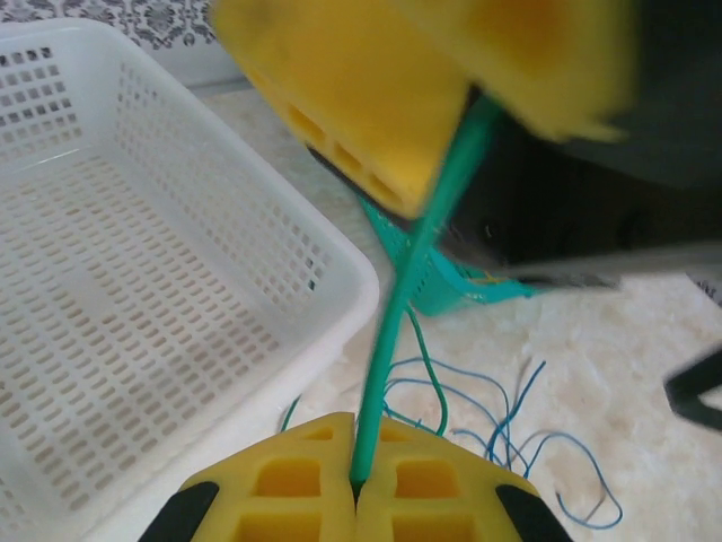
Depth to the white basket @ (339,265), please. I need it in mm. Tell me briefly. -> The camera is 303 mm from the white basket @ (339,265).
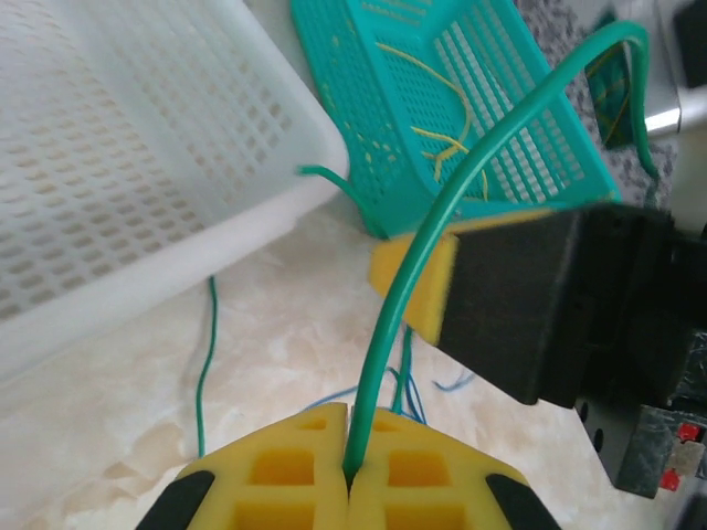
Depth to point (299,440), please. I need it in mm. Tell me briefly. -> The camera is 74 mm from point (299,440).
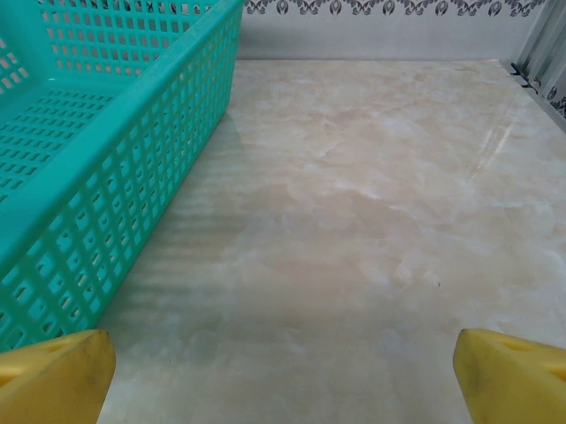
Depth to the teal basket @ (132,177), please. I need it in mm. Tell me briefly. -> The camera is 163 mm from the teal basket @ (132,177).
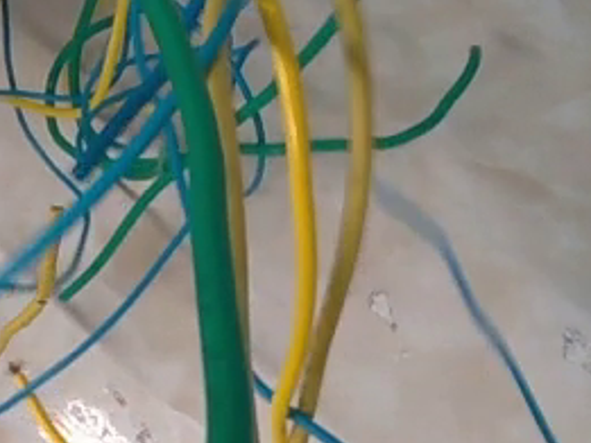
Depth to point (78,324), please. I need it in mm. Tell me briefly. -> The camera is 273 mm from point (78,324).
